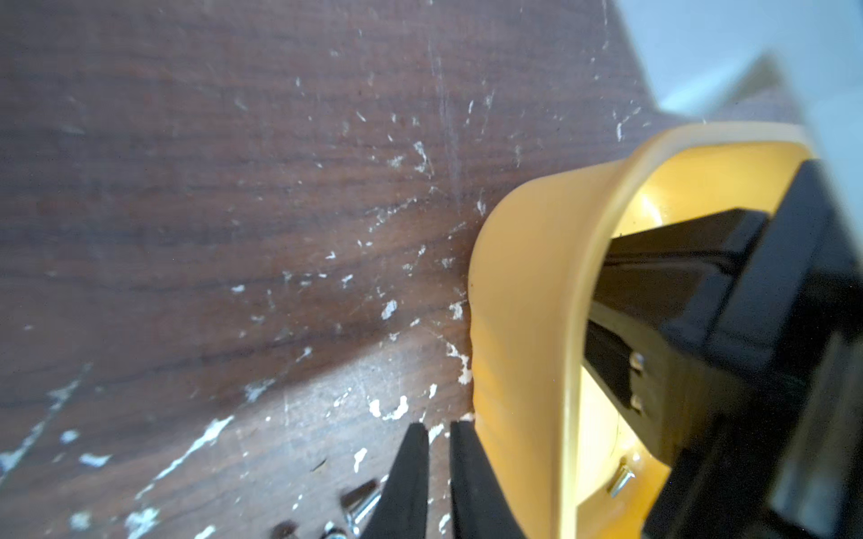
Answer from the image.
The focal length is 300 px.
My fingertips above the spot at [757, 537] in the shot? Yes.
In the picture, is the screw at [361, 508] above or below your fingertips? The screw at [361, 508] appears below the fingertips in the picture.
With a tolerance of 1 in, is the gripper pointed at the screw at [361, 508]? no
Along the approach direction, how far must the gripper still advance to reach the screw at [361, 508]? Around 0.8 cm forward.
